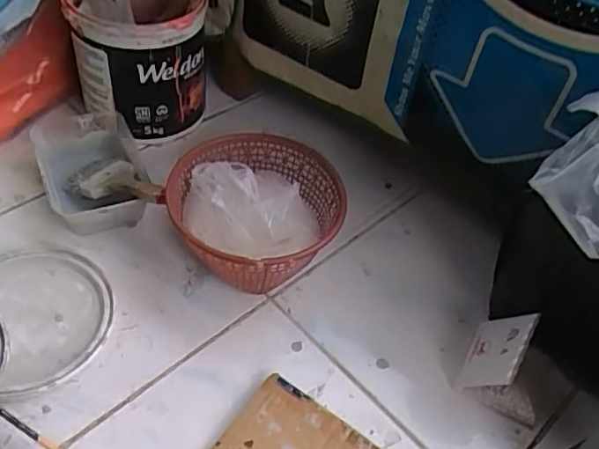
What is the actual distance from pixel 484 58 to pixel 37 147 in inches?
22.81

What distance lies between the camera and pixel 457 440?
1.933ft

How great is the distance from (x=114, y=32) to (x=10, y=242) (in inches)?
11.62

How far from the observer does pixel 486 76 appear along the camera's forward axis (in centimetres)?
66.7

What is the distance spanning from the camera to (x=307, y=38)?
830mm

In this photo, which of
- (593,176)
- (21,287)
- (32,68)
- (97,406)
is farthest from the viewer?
(32,68)

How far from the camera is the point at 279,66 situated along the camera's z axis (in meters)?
0.79

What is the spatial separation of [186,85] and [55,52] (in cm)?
18.2

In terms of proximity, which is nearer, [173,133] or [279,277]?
[279,277]

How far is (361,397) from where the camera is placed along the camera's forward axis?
1.987 feet

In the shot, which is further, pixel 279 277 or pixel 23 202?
pixel 23 202

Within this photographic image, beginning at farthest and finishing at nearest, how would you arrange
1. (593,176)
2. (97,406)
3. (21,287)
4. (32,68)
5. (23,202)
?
(32,68) → (23,202) → (21,287) → (97,406) → (593,176)

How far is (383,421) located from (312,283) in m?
0.19

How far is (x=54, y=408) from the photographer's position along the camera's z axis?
0.56 meters

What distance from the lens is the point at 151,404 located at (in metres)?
0.57

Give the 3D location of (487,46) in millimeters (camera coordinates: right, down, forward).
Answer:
(209, -198, 641)

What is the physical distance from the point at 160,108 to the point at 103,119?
0.08 meters

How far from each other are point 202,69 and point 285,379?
48.7 centimetres

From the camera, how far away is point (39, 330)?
0.60m

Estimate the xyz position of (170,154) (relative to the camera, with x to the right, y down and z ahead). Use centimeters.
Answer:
(-19.4, -10.5, 86.8)

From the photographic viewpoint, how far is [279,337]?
25.35 inches

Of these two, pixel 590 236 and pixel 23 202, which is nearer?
pixel 590 236

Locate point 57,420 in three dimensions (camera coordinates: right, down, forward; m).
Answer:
(-0.233, 0.189, 0.556)
